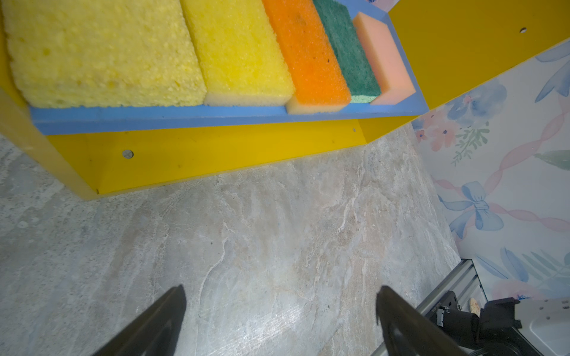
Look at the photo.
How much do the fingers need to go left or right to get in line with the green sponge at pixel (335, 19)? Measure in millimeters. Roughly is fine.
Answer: Right: 66 mm
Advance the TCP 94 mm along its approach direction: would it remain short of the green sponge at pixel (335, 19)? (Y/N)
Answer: Y
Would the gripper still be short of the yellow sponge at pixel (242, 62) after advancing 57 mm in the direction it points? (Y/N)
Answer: Y
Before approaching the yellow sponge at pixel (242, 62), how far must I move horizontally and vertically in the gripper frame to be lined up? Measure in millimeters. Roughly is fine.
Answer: Left: 24 mm; up: 96 mm
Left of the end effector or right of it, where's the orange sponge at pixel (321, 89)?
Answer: Right
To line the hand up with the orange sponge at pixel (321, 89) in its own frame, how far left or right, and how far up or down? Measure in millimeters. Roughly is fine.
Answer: Right: 39 mm; up: 78 mm
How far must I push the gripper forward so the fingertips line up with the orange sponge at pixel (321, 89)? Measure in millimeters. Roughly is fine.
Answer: About 129 mm
